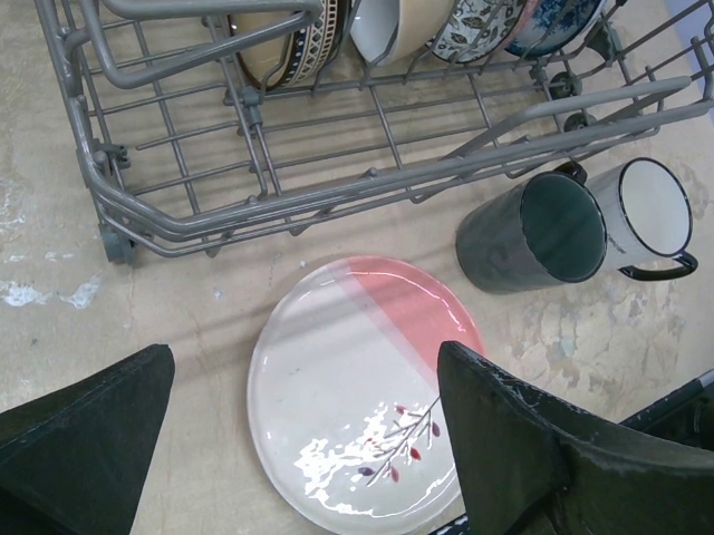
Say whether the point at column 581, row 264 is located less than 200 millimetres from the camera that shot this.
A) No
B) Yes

A)

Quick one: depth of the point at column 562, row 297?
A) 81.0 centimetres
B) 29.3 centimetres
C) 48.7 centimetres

C)

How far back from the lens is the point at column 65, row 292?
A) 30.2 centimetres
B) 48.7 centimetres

A)

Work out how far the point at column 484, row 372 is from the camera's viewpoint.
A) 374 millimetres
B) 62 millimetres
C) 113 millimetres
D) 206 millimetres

C)

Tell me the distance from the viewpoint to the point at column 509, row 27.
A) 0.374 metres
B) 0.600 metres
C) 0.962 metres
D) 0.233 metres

A)

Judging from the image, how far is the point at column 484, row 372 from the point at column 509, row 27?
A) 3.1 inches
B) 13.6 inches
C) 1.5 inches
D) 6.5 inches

B)

